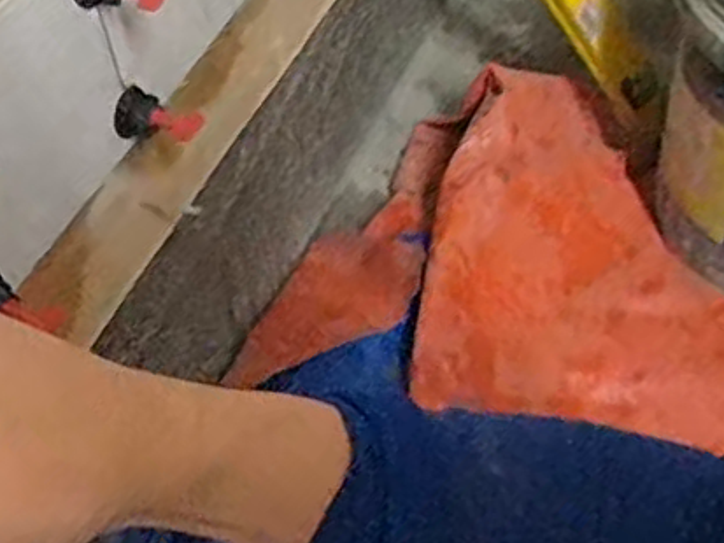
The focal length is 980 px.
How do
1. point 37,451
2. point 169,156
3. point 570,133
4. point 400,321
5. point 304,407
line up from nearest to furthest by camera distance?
1. point 37,451
2. point 304,407
3. point 169,156
4. point 400,321
5. point 570,133

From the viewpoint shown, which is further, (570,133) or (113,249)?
(570,133)

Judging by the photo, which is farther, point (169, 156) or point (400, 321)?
point (400, 321)

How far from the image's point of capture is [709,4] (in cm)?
79.9

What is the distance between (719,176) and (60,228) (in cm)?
62.8

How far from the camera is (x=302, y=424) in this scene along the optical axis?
0.322 meters

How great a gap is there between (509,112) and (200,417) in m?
0.779

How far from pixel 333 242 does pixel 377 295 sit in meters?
0.100

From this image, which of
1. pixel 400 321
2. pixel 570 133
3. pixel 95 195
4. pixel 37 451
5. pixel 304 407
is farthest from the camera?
pixel 570 133

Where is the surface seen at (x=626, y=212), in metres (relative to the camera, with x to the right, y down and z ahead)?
(0.280, -0.064, 1.066)

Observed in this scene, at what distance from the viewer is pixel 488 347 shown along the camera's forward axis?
0.934 m

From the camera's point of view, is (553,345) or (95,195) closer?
(95,195)

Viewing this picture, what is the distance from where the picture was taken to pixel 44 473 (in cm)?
26.2

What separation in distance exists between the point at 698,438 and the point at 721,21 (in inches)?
15.30

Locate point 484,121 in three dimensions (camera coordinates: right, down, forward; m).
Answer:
(0.124, -0.154, 1.007)

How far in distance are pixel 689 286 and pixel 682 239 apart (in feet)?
0.156

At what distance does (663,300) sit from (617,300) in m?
0.046

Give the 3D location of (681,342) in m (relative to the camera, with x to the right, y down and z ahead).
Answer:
(0.301, 0.066, 0.963)

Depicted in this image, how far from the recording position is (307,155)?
969mm

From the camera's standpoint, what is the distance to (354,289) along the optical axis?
0.955 metres

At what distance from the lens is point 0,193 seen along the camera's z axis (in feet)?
1.635

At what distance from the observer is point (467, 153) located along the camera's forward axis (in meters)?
1.018

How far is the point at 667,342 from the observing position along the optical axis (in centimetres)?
96.2
